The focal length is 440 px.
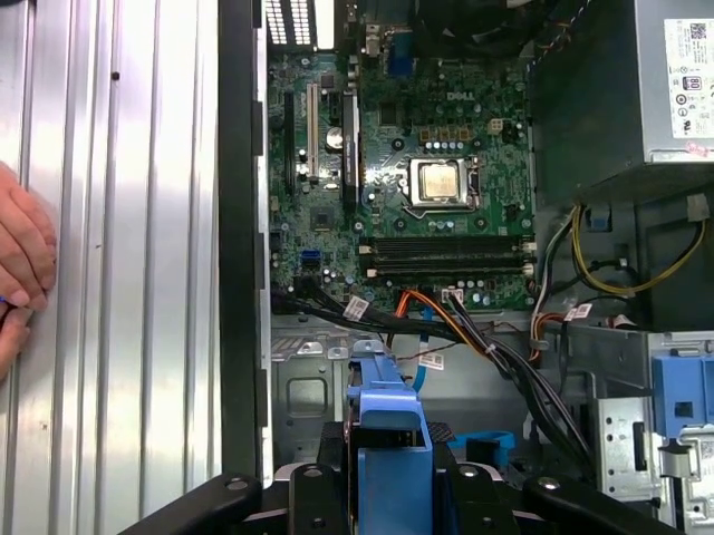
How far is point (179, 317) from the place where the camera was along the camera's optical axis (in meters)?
0.42

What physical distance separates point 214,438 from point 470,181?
341 mm

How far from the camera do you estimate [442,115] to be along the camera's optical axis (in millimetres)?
425

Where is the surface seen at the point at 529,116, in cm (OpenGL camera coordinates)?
(17.1, 15.5, -43.2)

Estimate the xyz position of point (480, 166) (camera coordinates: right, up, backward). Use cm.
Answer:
(12.0, 10.3, -42.2)

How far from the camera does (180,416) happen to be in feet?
1.35

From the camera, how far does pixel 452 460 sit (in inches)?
4.80

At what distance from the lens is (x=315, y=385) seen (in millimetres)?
417

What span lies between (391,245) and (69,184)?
0.31 meters

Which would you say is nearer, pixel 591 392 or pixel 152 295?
pixel 591 392

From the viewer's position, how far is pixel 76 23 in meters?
0.43

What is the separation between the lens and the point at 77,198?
0.42m

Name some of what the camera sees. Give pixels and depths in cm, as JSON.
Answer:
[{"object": "motherboard", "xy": [413, 190], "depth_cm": 41.5}, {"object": "slatted table", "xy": [124, 224], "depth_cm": 42.1}]

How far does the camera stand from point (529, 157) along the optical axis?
0.43m

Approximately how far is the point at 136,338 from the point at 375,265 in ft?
0.77

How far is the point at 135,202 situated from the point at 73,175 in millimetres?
66

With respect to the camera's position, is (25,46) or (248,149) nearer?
(248,149)

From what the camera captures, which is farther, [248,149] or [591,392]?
[591,392]
